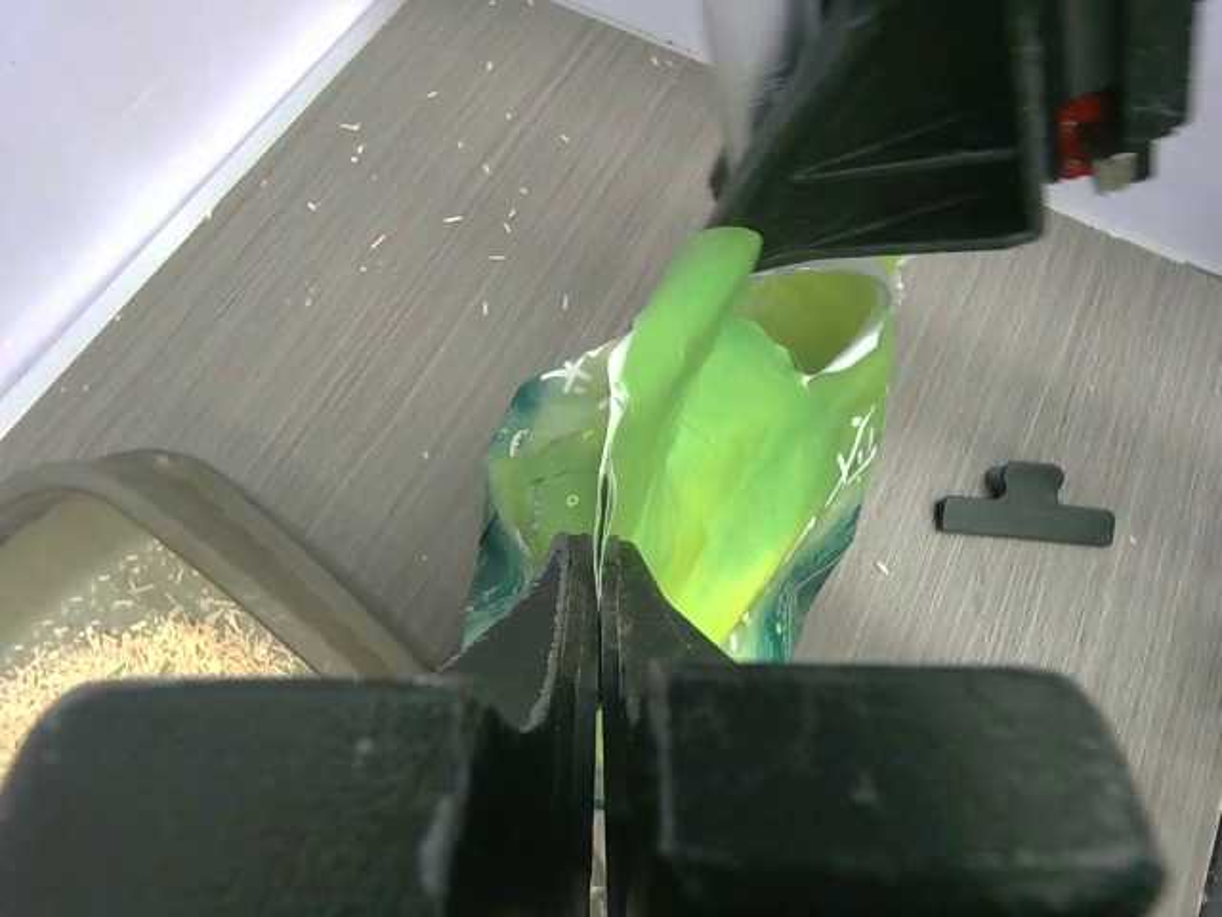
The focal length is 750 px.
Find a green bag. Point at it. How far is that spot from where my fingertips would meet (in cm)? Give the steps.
Where the fingertips would meet: pixel (595, 554), depth ~ 14.9 cm
Green bag: pixel (722, 428), depth ~ 20.4 cm
Forward = object depth - fingertip depth = 20.4 - 14.9 = 5.5 cm
Right of the fingertips ~ 3.3 cm
Down from the fingertips ~ -2.7 cm
Total distance = sqrt(forward**2 + right**2 + down**2) = sqrt(5.5**2 + 3.3**2 + (-2.7)**2) = 7.0 cm
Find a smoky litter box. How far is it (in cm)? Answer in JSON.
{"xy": [142, 572], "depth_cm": 41.7}
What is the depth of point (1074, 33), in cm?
13.6
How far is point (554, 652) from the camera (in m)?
0.09
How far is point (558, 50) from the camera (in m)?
0.57
